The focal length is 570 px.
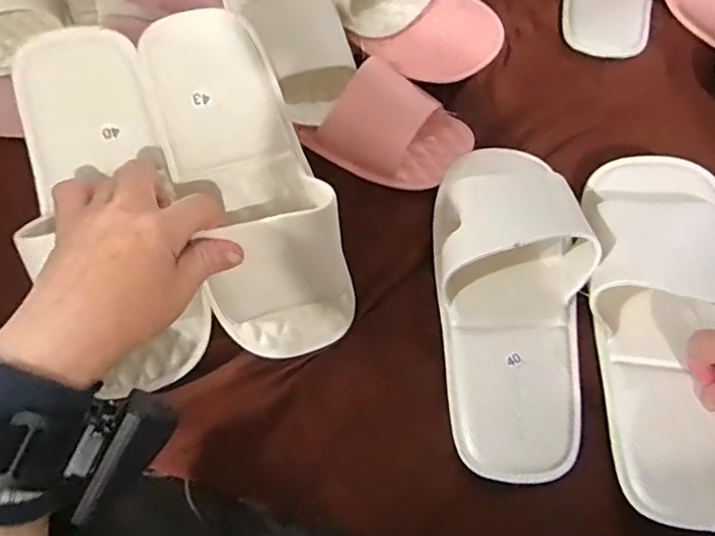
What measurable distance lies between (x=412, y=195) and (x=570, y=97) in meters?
0.201

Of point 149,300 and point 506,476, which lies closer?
point 149,300

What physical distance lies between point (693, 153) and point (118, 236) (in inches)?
19.25

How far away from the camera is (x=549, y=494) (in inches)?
14.92

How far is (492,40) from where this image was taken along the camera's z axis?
50.3 centimetres

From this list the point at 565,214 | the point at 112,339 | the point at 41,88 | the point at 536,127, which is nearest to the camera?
the point at 112,339

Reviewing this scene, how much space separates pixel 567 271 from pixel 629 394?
100 millimetres

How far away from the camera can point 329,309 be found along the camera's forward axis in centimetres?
42.8

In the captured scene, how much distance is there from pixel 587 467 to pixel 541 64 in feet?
1.286

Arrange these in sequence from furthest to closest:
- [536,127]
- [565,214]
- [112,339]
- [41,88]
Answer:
1. [536,127]
2. [565,214]
3. [41,88]
4. [112,339]

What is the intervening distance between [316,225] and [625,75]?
0.397 meters

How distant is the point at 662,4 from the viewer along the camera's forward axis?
2.006ft

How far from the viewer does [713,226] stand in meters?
0.422

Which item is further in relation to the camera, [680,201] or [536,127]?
[536,127]

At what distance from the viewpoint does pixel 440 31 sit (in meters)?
0.516

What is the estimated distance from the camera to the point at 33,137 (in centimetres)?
38.6

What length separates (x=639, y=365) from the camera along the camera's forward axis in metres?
0.412

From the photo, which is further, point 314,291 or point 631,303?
point 631,303

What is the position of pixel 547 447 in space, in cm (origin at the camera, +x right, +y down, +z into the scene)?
(13.0, 12.3, 38.6)

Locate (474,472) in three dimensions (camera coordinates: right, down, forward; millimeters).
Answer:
(79, 138, 384)

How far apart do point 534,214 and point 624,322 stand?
107 millimetres

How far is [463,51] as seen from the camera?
502 mm

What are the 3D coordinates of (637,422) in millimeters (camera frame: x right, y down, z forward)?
(196, 108, 392)
